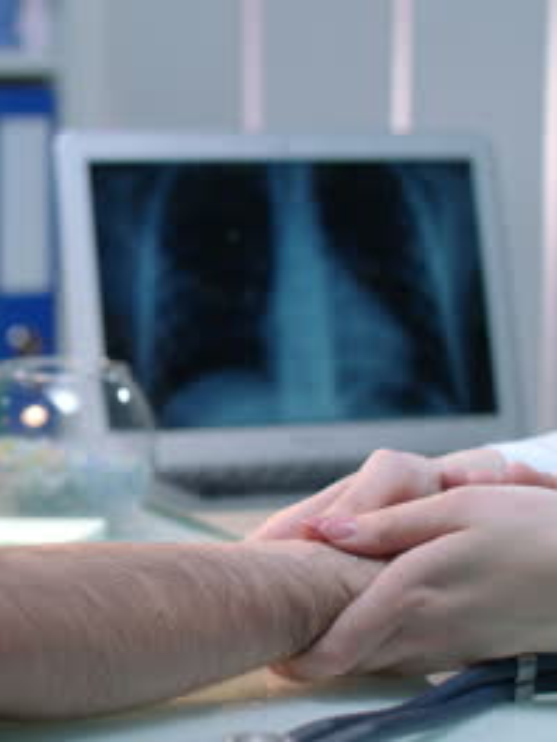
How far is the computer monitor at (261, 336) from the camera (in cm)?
197.3
